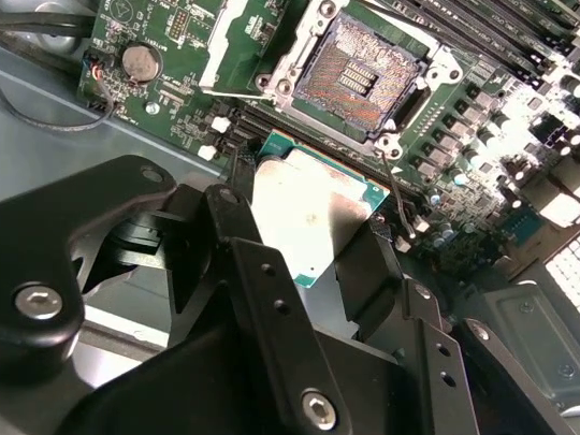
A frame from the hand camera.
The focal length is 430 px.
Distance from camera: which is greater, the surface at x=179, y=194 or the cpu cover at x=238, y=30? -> The cpu cover at x=238, y=30, it's more distant.
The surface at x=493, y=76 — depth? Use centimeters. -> It's 24.7 centimeters away.
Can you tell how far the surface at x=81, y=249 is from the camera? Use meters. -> 0.080 meters, roughly.
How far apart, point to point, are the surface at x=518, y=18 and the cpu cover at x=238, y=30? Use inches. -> 5.8 inches
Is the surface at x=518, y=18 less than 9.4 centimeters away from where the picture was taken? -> No.
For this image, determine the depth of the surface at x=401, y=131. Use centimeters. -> Roughly 26.1 centimeters from the viewpoint.
